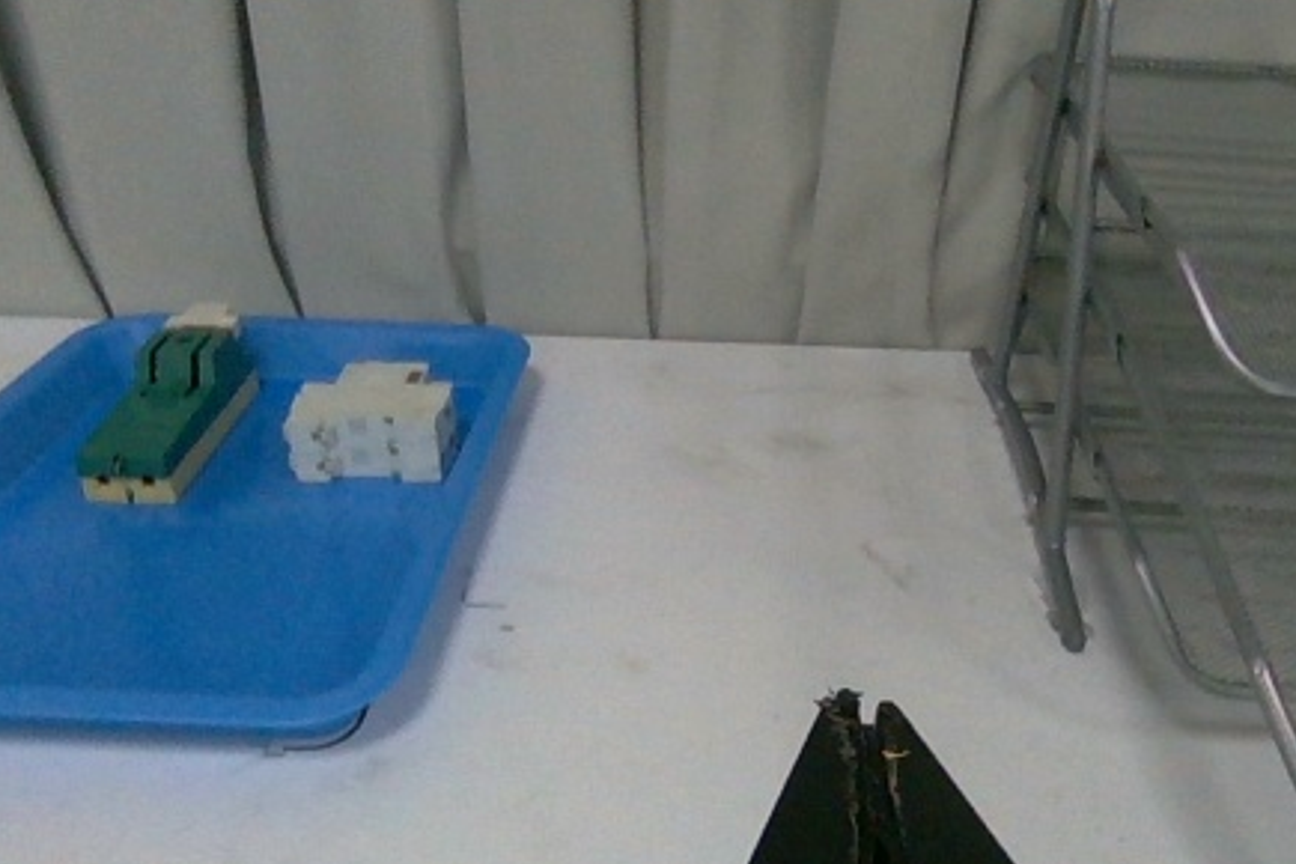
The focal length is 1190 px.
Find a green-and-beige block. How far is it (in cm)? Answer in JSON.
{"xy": [165, 406], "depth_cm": 61.0}
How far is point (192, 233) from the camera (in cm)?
70.3
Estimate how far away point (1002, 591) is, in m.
0.540
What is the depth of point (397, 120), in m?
0.657
